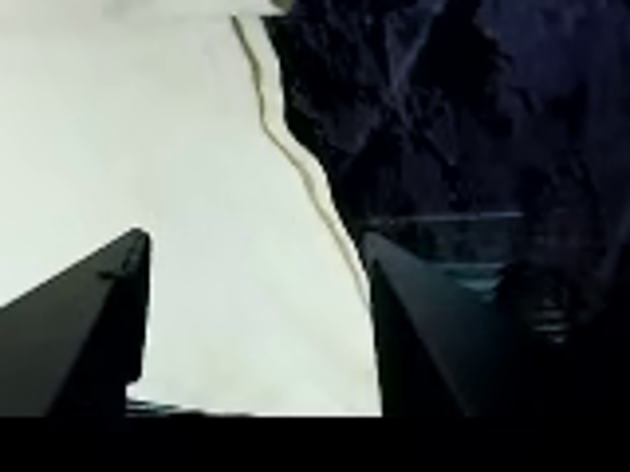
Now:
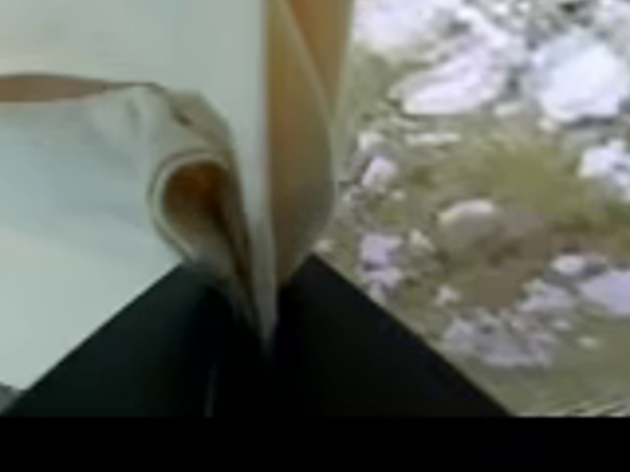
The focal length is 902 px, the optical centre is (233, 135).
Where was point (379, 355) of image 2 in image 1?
on the gripper
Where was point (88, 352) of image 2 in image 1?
on the gripper
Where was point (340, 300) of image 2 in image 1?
on the gripper
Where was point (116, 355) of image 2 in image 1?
on the gripper
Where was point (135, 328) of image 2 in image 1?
on the gripper
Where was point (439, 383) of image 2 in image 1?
on the gripper
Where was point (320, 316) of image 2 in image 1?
on the gripper
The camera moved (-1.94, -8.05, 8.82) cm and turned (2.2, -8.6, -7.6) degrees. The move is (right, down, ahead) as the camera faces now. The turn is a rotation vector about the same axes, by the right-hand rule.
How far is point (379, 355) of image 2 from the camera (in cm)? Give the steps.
Match in image 1: it moves with the camera, so can't triangulate
Estimated depth: about 13.5 cm
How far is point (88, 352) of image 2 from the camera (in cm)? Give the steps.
Match in image 1: it moves with the camera, so can't triangulate
Estimated depth: about 13.4 cm
